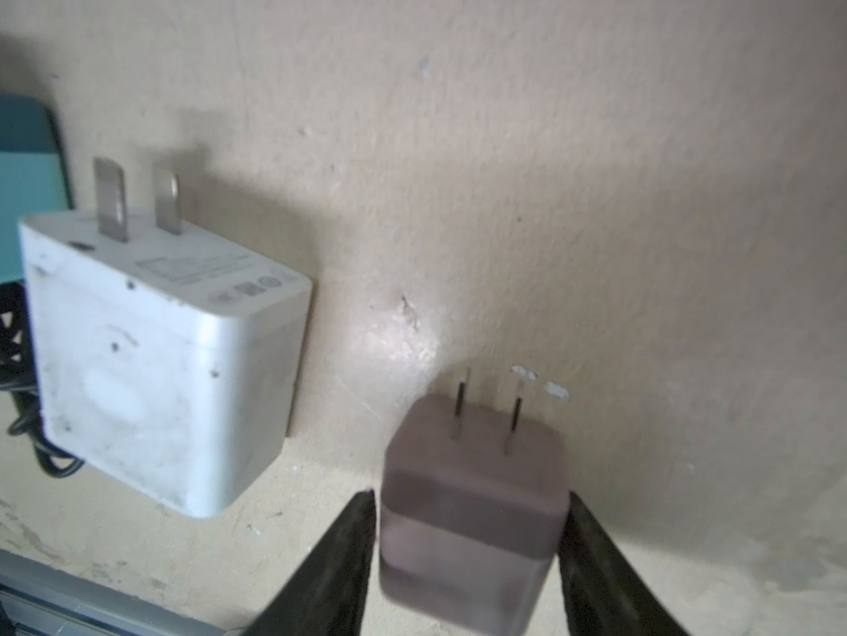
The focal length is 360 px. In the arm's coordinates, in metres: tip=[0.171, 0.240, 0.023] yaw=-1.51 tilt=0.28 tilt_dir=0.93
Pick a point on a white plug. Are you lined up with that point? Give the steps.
White plug: pixel (169, 319)
Going straight down, the gripper lands at: (467, 519)
Gap right in the image: about -0.057 m
Gap up in the image: about 0.054 m
Image right, in the arm's axes = (cos(yaw), sin(yaw)) = (cos(-1.51), sin(-1.51)) = (0.061, -0.998)
Image up, in the arm's axes = (-sin(yaw), cos(yaw)) = (0.998, 0.061)
Move = gap right * image right + gap up * image up = -0.057 * (0.061, -0.998) + 0.054 * (0.998, 0.061) = (0.050, 0.060) m
Goal = tip + move = (0.171, 0.240) + (0.050, 0.060) = (0.221, 0.300) m
Length of the move = sqrt(0.050^2 + 0.060^2) = 0.078 m
Lined up (within 0.02 m)? 0.078 >= 0.02, so no
